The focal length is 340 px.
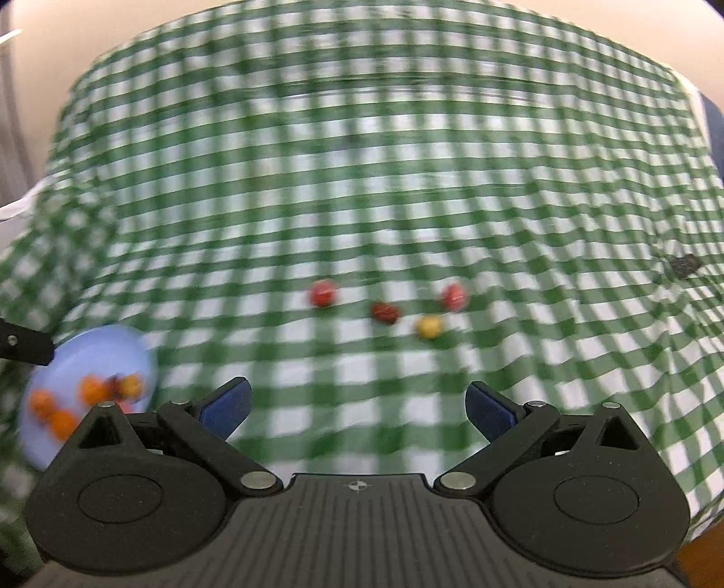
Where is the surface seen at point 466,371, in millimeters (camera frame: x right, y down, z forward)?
(103, 68, 311)

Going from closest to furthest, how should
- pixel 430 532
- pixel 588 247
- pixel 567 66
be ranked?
pixel 430 532, pixel 588 247, pixel 567 66

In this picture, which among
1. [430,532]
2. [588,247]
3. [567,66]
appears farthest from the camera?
[567,66]

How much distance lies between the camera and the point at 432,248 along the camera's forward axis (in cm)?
47.2

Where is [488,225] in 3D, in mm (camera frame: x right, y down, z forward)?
(202, -119, 497)

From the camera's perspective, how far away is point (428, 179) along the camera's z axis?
1.792ft

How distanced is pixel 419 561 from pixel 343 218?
520mm

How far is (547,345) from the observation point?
0.323 m

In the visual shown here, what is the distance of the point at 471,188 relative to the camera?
53.5 centimetres

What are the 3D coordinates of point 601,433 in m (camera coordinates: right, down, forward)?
(0.062, 0.034, 0.065)

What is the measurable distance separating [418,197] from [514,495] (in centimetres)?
53.7

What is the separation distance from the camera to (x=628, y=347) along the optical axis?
0.307 meters

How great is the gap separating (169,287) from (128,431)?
0.429 meters

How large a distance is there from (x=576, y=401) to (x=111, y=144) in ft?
2.735

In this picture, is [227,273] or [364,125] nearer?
[227,273]

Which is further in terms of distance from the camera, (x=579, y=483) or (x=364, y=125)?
(x=364, y=125)

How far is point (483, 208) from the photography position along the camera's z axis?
1.694 feet

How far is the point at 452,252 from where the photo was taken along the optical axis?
0.462 metres

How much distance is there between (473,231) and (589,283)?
0.643 ft

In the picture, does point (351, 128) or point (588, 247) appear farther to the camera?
point (351, 128)

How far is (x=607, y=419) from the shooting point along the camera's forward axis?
7.0cm

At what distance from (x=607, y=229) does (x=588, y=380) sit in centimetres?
33.7

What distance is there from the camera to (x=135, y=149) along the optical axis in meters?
0.494
